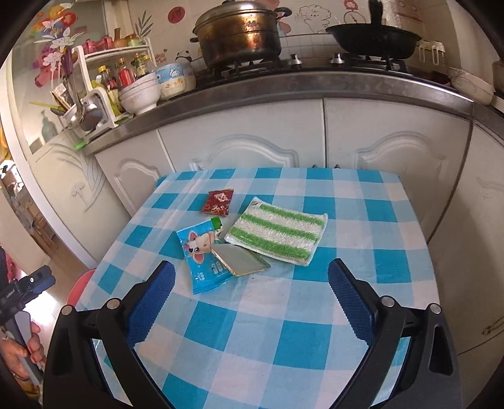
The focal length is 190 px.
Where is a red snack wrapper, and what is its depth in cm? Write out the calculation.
Position in the image: (218, 203)
Opposite edges: (207, 198), (230, 203)
Apparent size = sqrt((230 - 207)^2 + (203 - 198)^2) = 24 px
True size ≈ 4.5 cm
Distance from the camera = focal length * true size / apparent size = 190 * 4.5 / 24 = 35.6 cm
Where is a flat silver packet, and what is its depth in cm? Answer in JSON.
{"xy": [241, 260], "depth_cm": 24.2}
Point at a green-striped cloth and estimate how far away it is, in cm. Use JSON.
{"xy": [277, 233], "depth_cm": 26.7}
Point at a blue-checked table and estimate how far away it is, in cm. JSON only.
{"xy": [283, 330], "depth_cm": 18.5}
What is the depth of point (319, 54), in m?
0.60
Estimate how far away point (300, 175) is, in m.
0.40
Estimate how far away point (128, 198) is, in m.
0.69
